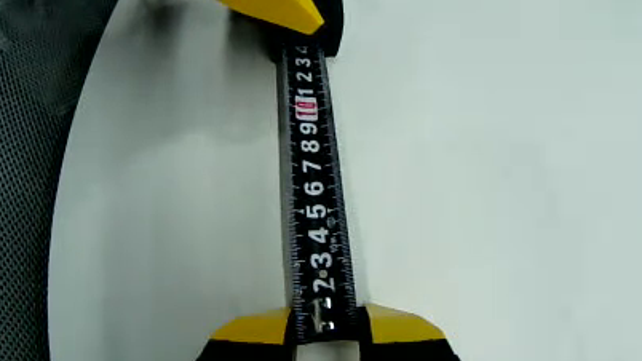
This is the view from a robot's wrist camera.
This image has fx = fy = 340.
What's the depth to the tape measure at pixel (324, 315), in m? Around 0.111 m.
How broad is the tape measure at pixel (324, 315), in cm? 2.3 cm, roughly.
